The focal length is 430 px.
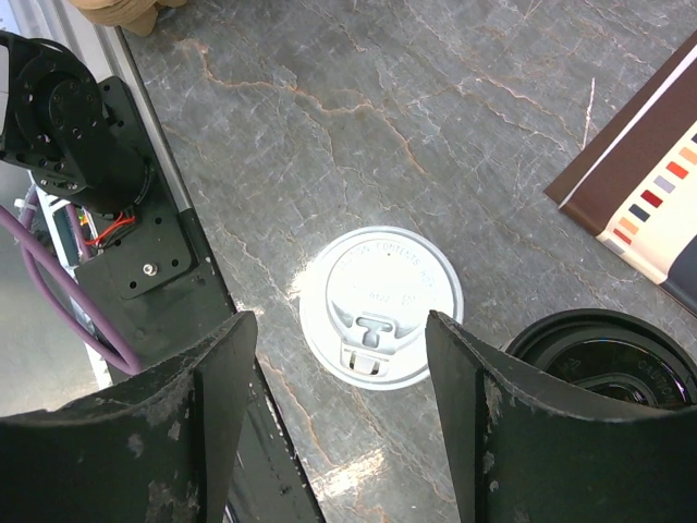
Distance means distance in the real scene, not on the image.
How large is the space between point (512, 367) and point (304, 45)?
1.172 feet

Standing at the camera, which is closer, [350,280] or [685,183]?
[350,280]

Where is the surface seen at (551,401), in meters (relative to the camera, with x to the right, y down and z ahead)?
(0.036, 0.024, 0.074)

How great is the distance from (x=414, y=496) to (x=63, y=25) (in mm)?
526

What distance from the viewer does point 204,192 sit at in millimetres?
363

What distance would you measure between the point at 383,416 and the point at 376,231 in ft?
0.502

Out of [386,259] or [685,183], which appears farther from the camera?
[685,183]

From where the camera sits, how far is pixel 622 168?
0.314m

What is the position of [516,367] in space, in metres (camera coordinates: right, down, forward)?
(0.038, 0.023, 0.095)

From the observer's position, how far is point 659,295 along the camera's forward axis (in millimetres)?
298

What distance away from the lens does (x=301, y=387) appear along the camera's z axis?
1.068 feet

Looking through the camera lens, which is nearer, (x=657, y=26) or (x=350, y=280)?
(x=350, y=280)

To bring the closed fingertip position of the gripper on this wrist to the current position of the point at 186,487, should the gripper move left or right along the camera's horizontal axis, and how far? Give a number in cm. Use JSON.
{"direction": "left", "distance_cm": 3.0}

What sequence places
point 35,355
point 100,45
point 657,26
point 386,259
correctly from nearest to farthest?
point 386,259
point 657,26
point 35,355
point 100,45

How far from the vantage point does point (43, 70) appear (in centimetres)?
24.2

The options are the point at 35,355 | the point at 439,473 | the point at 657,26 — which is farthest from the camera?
the point at 35,355

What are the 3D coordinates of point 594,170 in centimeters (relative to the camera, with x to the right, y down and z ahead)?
(18.5, -6.9, 31.6)

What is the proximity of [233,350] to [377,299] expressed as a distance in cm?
11.4

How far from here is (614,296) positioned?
0.991 ft

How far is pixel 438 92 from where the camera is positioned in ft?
1.135

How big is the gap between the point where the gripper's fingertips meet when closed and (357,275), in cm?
7.9

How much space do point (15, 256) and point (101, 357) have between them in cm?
13.0

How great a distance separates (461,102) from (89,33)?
0.359m

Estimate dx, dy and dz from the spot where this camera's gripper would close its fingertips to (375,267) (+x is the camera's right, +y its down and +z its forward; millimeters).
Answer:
(17, -18, 76)

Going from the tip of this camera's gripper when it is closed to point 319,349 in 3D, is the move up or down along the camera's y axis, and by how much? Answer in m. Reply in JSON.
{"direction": "down", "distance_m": 0.025}

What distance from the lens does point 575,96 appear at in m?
0.329

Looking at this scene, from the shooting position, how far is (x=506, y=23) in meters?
0.346
